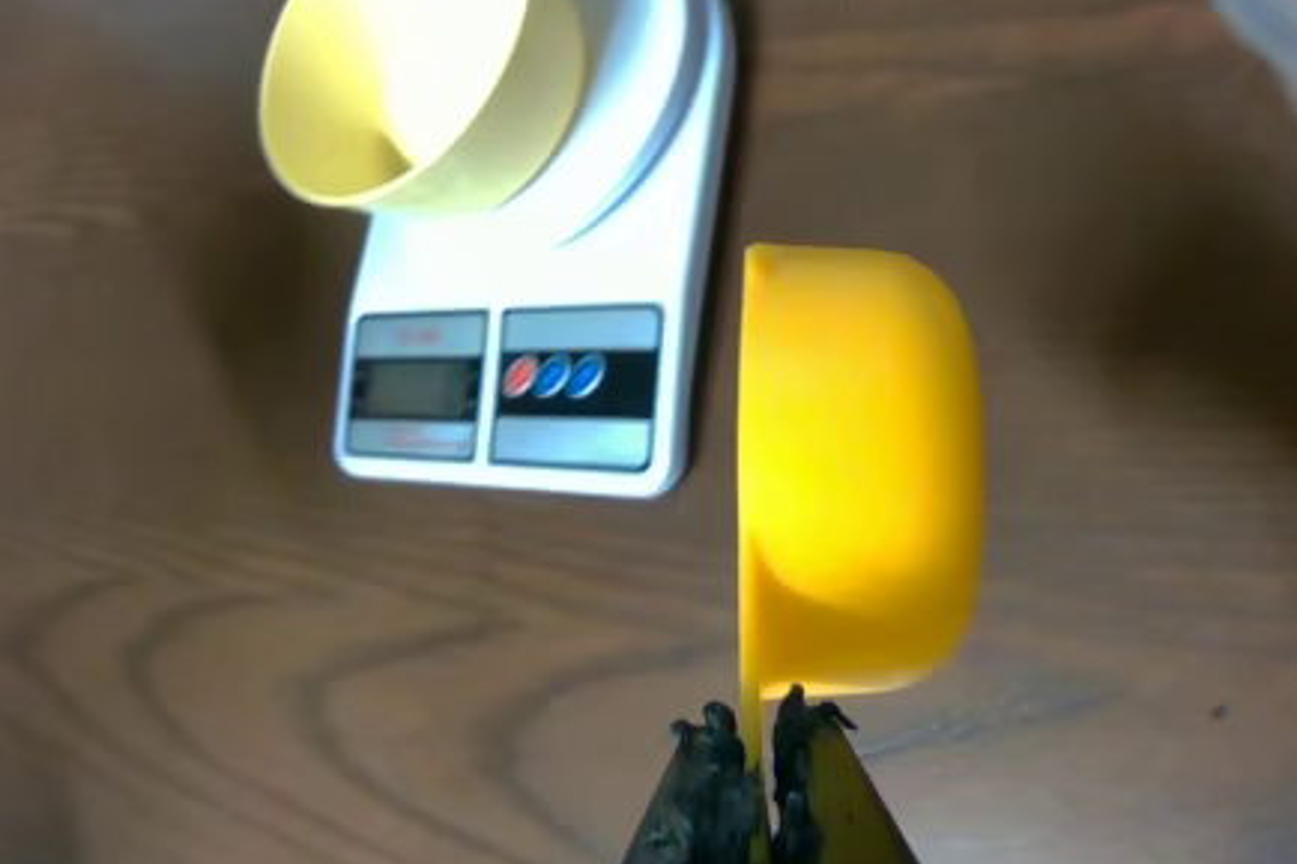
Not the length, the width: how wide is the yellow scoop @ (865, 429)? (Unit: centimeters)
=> approximately 2.7 cm
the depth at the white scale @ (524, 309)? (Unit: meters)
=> approximately 0.342 m
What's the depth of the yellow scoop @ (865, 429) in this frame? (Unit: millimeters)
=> approximately 99 mm
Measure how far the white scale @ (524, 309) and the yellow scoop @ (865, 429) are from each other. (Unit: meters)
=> approximately 0.262 m
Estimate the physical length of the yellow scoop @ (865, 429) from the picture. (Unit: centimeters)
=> approximately 4.8 cm
